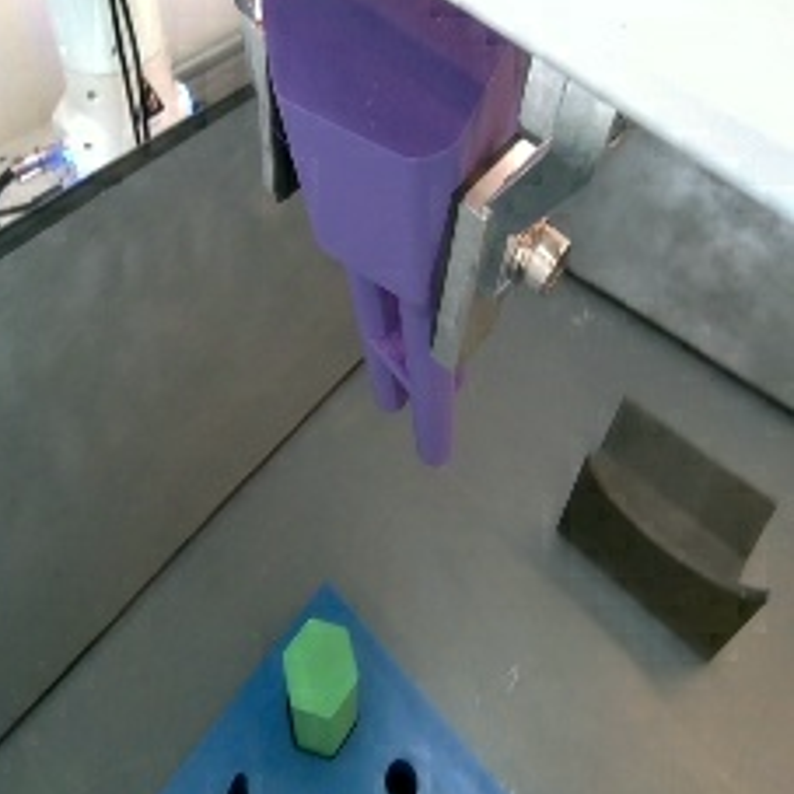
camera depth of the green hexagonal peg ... 29.2 centimetres
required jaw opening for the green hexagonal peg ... 3.5 centimetres
